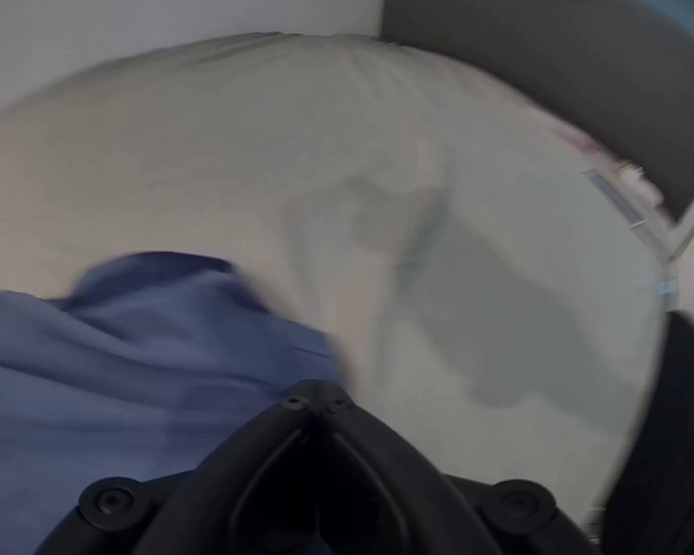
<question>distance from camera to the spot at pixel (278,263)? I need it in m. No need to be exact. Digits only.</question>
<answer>0.19</answer>
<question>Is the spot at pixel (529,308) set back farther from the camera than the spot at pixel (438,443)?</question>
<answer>yep</answer>
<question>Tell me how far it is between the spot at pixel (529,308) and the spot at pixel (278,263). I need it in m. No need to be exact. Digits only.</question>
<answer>0.19</answer>
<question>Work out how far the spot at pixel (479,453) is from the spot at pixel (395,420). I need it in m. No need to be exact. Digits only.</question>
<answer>0.06</answer>
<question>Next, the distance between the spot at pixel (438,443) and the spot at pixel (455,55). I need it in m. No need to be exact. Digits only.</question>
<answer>1.25</answer>
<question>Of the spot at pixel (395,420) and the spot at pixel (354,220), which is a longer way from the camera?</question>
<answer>spot at pixel (354,220)</answer>
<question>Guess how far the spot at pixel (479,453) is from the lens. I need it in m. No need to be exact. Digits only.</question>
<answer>0.14</answer>
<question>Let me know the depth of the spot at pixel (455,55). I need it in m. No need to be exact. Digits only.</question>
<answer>0.87</answer>
